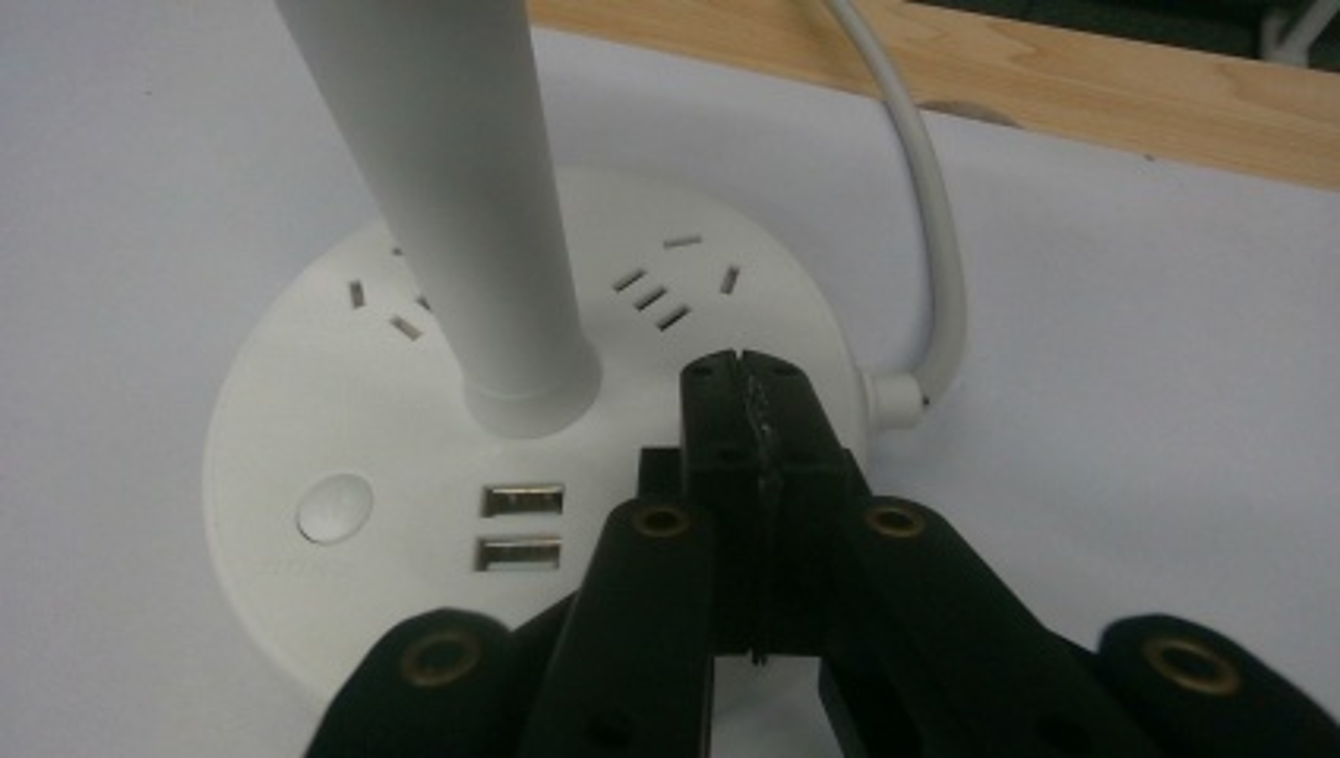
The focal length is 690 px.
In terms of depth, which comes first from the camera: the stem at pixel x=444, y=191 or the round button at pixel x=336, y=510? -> The stem
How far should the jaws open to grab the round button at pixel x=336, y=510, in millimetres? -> About 12 millimetres
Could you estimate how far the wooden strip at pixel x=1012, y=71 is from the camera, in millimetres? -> About 254 millimetres
